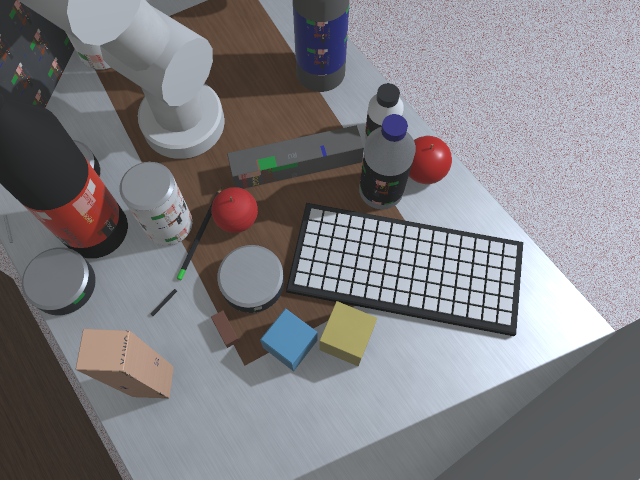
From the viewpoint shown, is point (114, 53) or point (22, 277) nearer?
point (114, 53)

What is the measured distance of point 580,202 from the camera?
73.53 inches

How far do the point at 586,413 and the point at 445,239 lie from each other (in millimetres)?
394

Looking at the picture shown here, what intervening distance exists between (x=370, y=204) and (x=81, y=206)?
1.237ft

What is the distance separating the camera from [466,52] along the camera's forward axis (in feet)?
6.840

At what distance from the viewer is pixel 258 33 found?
3.166 ft

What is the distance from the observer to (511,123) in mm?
1976

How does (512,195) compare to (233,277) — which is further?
(512,195)

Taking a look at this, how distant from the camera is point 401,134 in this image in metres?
0.701

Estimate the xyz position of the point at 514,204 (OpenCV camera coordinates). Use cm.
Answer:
(60.2, -11.0, 186.5)

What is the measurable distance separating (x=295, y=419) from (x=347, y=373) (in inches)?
3.37

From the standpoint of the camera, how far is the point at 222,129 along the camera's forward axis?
0.888 meters

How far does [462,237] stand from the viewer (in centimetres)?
81.4

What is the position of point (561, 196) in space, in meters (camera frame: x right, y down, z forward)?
(0.752, -0.135, 1.875)

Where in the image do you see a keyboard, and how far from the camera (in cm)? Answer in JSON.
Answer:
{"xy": [408, 269], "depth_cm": 79.6}

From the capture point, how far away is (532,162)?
6.302 feet

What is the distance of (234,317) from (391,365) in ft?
0.696

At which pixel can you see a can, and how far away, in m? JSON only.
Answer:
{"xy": [58, 281], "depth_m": 0.770}
